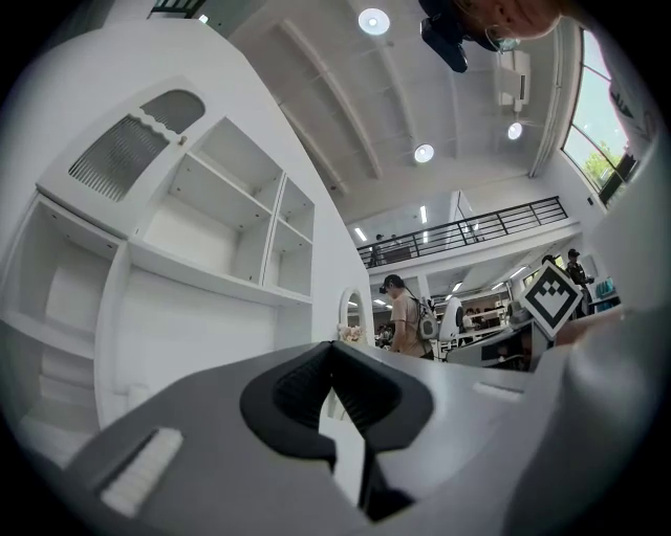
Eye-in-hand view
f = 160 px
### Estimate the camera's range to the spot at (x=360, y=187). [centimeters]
598.2

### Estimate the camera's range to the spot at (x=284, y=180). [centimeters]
73.9

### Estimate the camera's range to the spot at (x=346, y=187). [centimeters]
601.8

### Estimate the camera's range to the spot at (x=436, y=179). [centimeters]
471.0

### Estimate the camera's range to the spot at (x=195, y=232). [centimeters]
52.5

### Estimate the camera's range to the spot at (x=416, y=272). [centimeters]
403.5

